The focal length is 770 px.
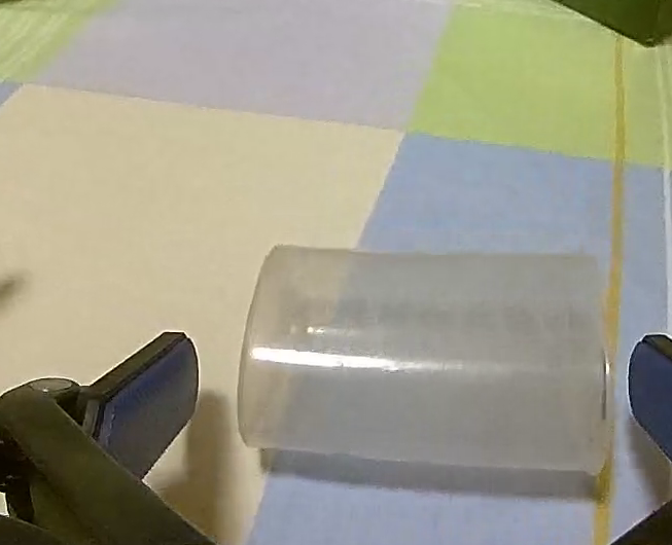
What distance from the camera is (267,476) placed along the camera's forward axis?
0.16 metres

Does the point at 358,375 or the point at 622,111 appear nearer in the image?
the point at 358,375

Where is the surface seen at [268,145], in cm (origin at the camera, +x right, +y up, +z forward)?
(-2.1, 3.9, 23.7)

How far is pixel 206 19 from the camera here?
29.4cm

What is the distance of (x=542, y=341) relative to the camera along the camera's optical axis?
0.15 metres

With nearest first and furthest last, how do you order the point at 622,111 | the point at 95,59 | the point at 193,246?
the point at 193,246, the point at 622,111, the point at 95,59

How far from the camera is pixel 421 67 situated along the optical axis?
0.27 meters

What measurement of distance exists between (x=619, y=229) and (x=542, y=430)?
0.289 feet

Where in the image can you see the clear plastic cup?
(428, 360)

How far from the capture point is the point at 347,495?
155mm

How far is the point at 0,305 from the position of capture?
19.0 cm

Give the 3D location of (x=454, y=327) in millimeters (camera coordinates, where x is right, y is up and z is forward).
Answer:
(23, -11, 151)

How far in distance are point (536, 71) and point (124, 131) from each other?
5.82 inches

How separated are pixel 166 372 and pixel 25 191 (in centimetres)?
12.5

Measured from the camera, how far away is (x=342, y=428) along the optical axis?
14.4cm

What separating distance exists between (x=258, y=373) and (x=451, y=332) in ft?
0.12

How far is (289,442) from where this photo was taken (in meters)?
0.15

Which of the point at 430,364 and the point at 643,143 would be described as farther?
the point at 643,143
